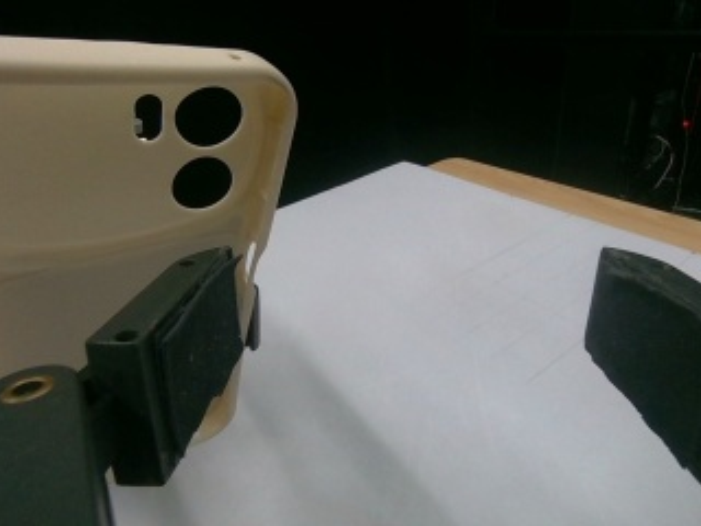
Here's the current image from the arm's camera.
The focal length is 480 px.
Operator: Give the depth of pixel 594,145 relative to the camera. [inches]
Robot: 59.2
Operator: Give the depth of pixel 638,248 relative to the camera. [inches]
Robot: 16.1
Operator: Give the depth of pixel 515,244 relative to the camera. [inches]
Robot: 17.6
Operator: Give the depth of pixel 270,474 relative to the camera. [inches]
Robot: 10.6
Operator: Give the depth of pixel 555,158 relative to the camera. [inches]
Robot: 57.1
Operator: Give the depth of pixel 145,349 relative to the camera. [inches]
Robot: 2.7
